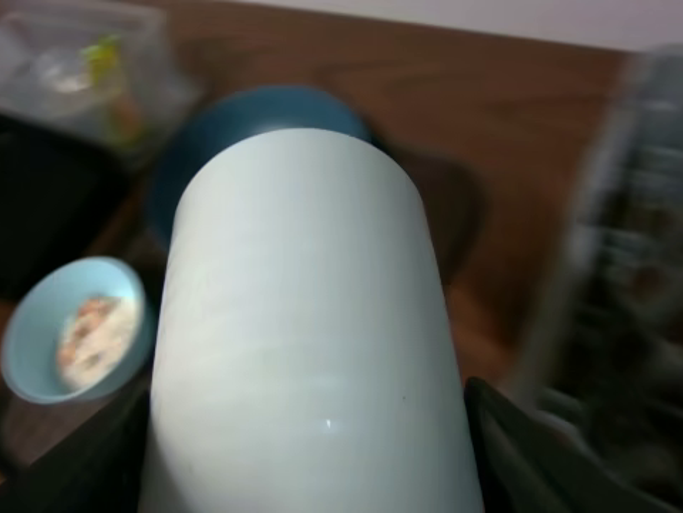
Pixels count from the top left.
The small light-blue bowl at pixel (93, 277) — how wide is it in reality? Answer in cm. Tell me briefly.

I'd estimate 12.5 centimetres.

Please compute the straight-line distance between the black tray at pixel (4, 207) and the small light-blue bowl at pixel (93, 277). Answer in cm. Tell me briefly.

Around 21.8 centimetres.

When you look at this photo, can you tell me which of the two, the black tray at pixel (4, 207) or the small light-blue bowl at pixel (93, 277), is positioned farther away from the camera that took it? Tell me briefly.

I'd go with the black tray.

